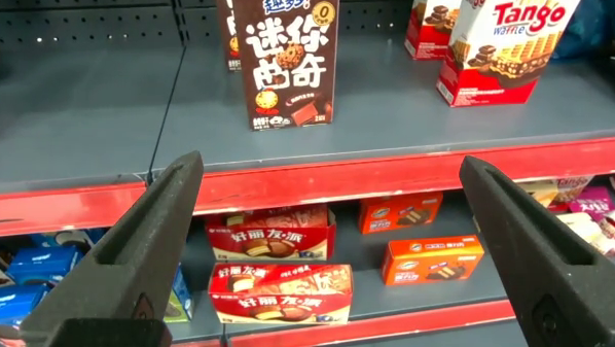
Given the spot at pixel x=397, y=130 and the brown box located at x=281, y=56, return the one farther from the camera.
a. the brown box located at x=281, y=56
b. the spot at pixel x=397, y=130
b

Checking: how far is the spot at pixel x=17, y=77 from my camera right now?
a. 37 inches
b. 80 inches
c. 17 inches
d. 8 inches
c

The spot at pixel x=49, y=226 is how far from the camera?
a. 12 inches
b. 25 inches
c. 17 inches
d. 8 inches
a

